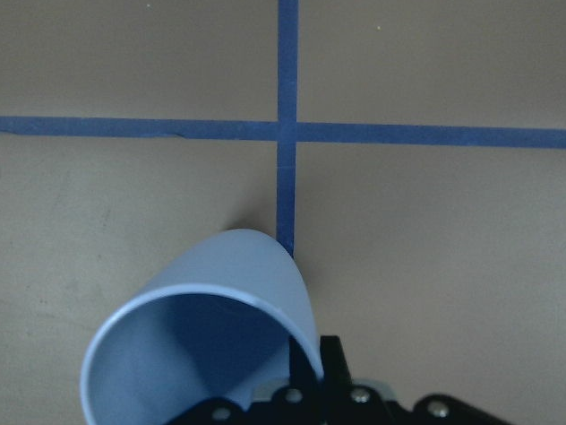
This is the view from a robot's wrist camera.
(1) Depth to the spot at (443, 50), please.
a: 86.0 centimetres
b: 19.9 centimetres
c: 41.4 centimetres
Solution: b
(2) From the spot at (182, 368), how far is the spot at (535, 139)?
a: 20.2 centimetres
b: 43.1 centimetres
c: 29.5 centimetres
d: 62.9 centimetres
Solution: a
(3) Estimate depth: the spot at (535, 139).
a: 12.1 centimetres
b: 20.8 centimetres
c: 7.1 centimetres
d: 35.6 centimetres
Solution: b
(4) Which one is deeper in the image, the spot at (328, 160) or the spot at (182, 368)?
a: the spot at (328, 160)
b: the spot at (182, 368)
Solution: a
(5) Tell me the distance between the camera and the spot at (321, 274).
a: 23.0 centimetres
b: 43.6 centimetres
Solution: a
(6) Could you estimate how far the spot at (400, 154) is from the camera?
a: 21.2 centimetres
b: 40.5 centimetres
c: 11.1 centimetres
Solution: a
